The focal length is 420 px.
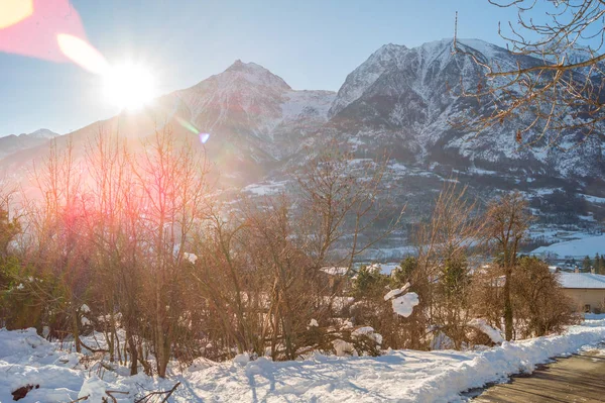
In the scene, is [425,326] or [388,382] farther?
[425,326]

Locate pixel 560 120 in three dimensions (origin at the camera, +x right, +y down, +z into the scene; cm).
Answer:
(255, -80, 417)

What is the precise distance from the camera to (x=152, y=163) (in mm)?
9820

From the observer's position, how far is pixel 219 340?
15.2 meters

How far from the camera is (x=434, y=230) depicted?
14.3 m

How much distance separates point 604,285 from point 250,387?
73806mm

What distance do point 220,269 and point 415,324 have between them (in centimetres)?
882

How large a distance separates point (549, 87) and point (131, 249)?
888 centimetres

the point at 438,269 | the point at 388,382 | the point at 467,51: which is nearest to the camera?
the point at 467,51

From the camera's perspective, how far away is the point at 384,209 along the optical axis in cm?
1310

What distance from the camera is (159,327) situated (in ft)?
30.2

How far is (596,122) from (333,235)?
9197 mm

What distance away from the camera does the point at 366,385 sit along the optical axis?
6.59 meters

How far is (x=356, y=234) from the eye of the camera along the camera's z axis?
13148 millimetres

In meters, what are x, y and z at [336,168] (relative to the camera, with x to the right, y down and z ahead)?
(1.02, -1.00, 12.66)

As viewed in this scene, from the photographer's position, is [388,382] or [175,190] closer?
[388,382]

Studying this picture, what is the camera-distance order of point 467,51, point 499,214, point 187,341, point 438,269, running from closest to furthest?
1. point 467,51
2. point 187,341
3. point 438,269
4. point 499,214

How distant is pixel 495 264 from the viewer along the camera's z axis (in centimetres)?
2517

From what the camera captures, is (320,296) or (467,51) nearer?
(467,51)

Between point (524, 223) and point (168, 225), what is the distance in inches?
787

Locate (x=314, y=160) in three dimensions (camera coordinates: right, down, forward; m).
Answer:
(0.37, -1.31, 13.36)

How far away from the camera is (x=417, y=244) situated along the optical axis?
16172 mm

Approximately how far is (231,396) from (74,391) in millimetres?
2280
